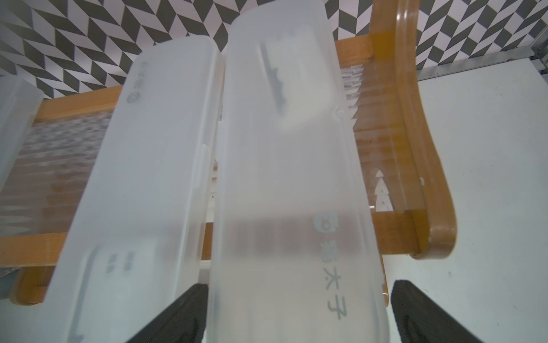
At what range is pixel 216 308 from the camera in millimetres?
77

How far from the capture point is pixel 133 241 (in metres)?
0.094

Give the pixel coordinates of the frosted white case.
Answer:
[291,178]

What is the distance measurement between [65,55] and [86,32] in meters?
0.055

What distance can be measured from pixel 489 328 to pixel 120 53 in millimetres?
522

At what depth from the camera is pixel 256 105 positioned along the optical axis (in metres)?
0.113

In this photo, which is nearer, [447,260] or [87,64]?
[447,260]

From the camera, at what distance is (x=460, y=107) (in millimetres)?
286

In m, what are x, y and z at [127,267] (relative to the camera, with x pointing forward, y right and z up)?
(0.090, -0.072, -0.040)

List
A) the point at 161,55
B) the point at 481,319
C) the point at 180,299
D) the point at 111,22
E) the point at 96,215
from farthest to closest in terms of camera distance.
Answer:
the point at 111,22 > the point at 481,319 > the point at 161,55 > the point at 96,215 > the point at 180,299

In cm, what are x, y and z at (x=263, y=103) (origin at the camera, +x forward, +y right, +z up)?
(11.3, -1.1, 4.0)

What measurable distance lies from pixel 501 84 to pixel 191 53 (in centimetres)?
42.6

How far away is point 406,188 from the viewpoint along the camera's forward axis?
9.4 cm

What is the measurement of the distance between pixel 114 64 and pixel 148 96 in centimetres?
22.1

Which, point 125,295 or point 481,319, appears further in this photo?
point 481,319

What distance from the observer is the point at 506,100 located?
0.277m

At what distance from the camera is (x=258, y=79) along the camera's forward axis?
0.391 feet

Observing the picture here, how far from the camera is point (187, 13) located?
0.743 ft
